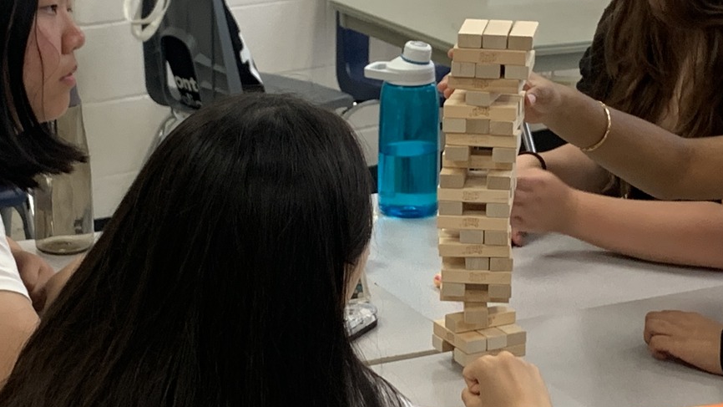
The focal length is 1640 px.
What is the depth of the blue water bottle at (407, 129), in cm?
246.5
